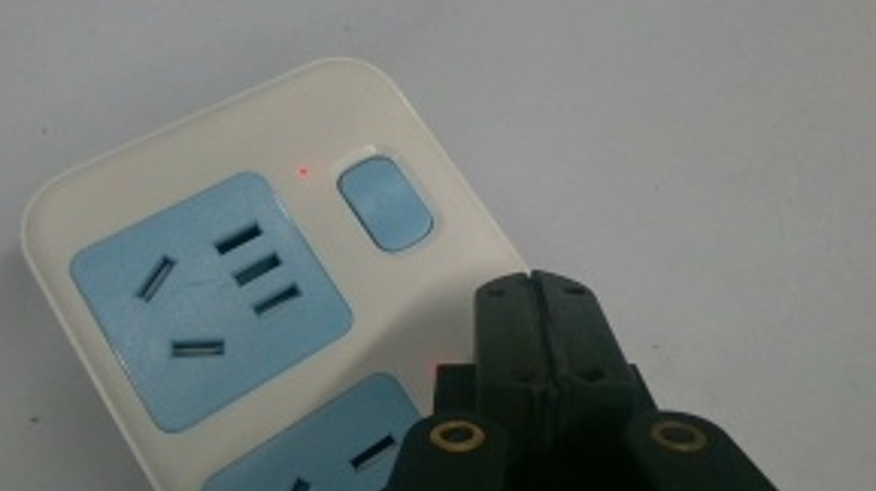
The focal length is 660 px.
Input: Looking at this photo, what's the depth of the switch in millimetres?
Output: approx. 120 millimetres
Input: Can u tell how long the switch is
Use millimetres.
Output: approx. 18 millimetres
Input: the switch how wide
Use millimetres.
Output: approx. 11 millimetres
